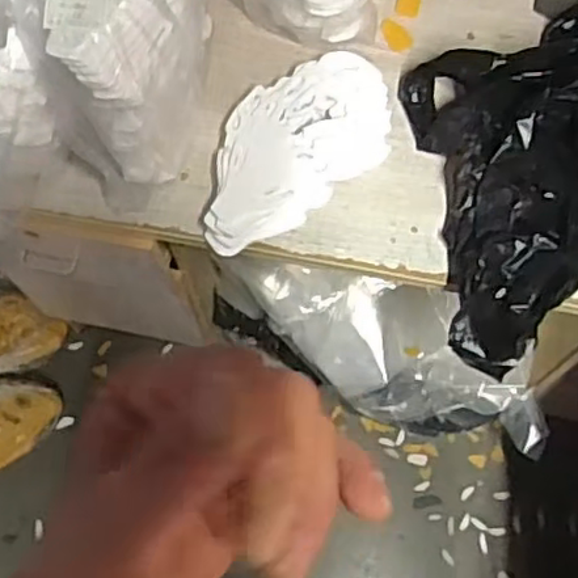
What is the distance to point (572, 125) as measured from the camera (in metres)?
0.786

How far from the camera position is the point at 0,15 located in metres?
0.632

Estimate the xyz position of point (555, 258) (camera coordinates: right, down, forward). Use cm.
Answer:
(25.6, -3.1, 76.3)

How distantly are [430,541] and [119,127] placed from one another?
1.050m

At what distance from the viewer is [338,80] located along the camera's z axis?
2.691ft

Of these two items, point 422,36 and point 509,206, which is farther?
point 422,36

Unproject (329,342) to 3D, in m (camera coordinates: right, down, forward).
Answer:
(0.061, 0.079, 1.202)

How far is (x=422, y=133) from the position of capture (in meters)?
0.849

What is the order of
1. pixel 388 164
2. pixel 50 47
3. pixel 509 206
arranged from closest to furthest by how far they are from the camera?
pixel 50 47 → pixel 509 206 → pixel 388 164

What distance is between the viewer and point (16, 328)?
1.538 metres

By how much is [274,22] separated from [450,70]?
203 mm

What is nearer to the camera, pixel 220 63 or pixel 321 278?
pixel 220 63

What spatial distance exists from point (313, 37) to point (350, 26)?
0.144ft

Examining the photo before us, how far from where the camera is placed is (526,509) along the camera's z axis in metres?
1.478

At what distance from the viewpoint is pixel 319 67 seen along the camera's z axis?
82.8 cm

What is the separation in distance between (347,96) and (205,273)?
1.766 ft

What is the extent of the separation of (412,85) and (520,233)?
215 mm

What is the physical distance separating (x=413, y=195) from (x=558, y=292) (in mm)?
178

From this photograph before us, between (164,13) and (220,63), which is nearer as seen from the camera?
(164,13)

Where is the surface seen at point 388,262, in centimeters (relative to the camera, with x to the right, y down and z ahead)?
(10.2, -2.9, 81.1)

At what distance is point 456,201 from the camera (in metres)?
0.808

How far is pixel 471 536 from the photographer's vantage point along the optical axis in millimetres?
1458

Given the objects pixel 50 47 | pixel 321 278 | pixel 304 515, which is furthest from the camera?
pixel 321 278
